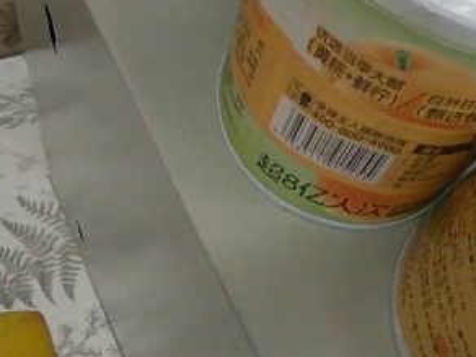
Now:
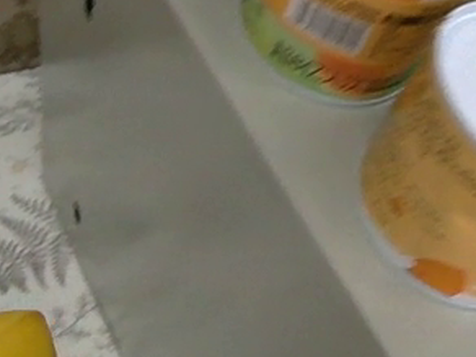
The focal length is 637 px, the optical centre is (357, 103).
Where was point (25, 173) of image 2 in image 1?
[31, 172]
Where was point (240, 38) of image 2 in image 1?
[218, 128]
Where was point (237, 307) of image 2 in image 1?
out of view
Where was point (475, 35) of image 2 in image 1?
out of view
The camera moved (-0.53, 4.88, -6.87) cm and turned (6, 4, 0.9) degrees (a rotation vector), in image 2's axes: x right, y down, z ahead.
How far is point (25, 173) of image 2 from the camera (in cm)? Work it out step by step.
Match in image 1: (31, 172)
Lens distortion: small
With the camera's turn undone = (31, 172) rotated by (-6, -4, -0.9) degrees = (-32, 251)
Parallax in y = 251 − 173 = 78 px
Pixels from centre = 251 − 103 = 148 px
Depth = (focal length × move down − pixels from centre × move ahead) ÷ parallax = (637 × 4.88 − 148 × (-6.87)) ÷ 78 = (3108.56 − (-1016.76)) ÷ 78 = 4125.32 ÷ 78 = 52.9 cm
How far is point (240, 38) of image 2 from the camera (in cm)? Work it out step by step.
Match in image 1: (218, 128)
Lens distortion: small
With the camera's turn undone = (218, 128) rotated by (-6, -4, -0.9) degrees = (170, 199)
Parallax in y = 199 − 38 = 161 px
Pixels from centre = 199 − 103 = 96 px
Depth = (focal length × move down − pixels from centre × move ahead) ÷ parallax = (637 × 4.88 − 96 × (-6.87)) ÷ 161 = (3108.56 − (-659.52)) ÷ 161 = 3768.08 ÷ 161 = 23.4 cm
